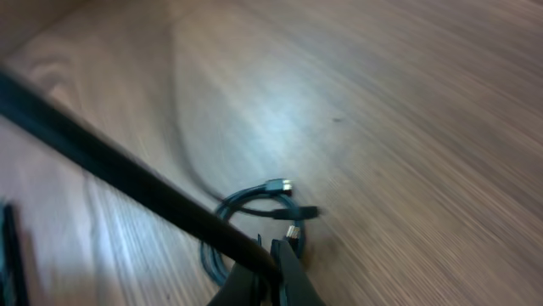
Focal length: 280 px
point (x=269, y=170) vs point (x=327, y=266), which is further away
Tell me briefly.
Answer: Probably point (x=269, y=170).
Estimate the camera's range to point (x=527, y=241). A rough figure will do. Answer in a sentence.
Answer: That's 25 centimetres.
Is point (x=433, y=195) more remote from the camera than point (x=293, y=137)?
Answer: nope
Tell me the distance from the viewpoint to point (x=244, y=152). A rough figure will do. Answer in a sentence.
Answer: I'd estimate 36 centimetres.
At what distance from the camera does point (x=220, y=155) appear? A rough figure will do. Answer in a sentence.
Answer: It's 36 centimetres away.
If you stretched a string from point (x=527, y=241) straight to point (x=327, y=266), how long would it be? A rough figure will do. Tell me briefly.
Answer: Approximately 18 centimetres.
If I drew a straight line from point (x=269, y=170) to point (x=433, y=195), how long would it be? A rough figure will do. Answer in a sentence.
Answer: I get 18 centimetres.
